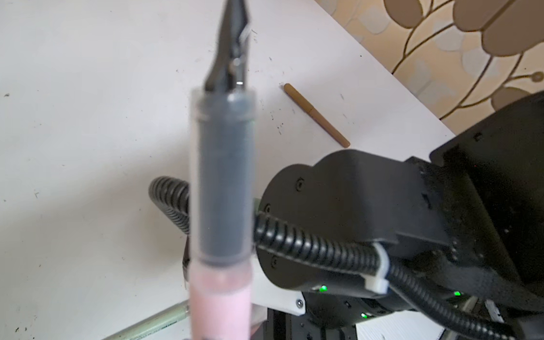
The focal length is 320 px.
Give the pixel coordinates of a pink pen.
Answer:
(221,208)

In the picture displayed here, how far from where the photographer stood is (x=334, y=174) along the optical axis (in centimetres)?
14.6

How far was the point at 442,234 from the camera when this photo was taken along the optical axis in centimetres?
14.3

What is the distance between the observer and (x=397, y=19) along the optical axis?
733 mm

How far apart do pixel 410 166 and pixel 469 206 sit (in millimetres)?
35

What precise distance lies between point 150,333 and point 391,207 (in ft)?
0.84

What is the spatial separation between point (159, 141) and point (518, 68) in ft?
2.08

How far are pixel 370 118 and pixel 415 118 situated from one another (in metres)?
0.11

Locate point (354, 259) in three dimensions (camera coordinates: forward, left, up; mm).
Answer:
(117, -27, -29)

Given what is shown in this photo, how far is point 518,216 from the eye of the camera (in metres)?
0.17

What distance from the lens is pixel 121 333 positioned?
0.28 metres

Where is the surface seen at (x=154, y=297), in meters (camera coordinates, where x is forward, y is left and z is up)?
(0.306, 0.119, -0.120)

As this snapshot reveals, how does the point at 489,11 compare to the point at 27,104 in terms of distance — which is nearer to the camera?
the point at 27,104

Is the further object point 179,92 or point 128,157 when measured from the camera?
point 179,92

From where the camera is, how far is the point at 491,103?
2.263 ft

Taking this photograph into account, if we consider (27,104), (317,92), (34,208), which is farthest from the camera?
(317,92)

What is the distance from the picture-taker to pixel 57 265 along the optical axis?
281 millimetres

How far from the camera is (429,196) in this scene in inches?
6.10
